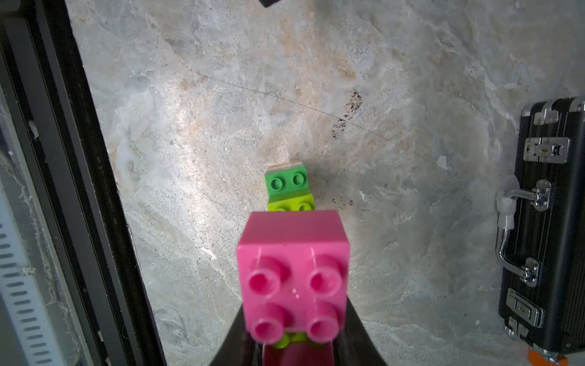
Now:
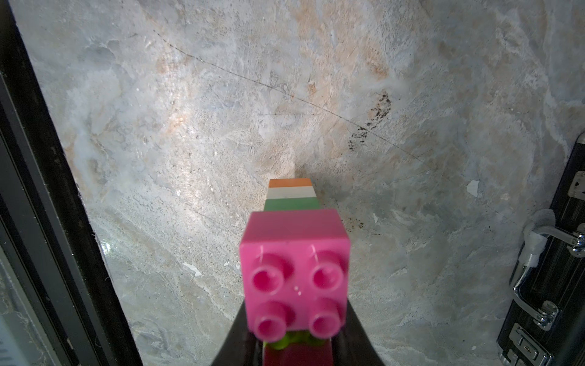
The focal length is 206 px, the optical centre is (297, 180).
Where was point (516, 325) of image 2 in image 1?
[510, 290]
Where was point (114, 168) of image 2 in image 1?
[146, 167]
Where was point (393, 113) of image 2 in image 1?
[364, 105]
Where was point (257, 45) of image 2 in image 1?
[254, 64]
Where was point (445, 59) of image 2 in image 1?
[399, 61]
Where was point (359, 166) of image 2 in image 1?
[342, 150]
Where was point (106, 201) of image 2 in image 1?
[139, 195]
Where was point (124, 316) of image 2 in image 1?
[148, 305]
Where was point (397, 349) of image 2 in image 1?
[402, 327]
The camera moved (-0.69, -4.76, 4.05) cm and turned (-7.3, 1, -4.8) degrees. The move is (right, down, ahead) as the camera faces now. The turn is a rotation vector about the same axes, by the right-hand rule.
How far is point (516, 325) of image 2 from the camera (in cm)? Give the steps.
Match in image 1: (510, 290)
Lens distortion: small, but non-square pixels can throw off triangulation
Depth ≈ 26.7 cm
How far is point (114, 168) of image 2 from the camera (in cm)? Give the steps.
Match in image 1: (146, 167)
Lens distortion: small
Without the rotation = (146, 167) rotated by (7.3, -1, 4.8) degrees = (140, 127)
Shift in y = 127 - 168 = -41 px
Pixels from centre = 127 - 180 = -53 px
Depth = (focal length · move down - pixels from centre · move ahead) / shift = (206 · (-4.76) - (-53) · 4.05) / (-41) = (-980.56 - (-214.65)) / (-41) = -765.91 / (-41) = 18.7 cm
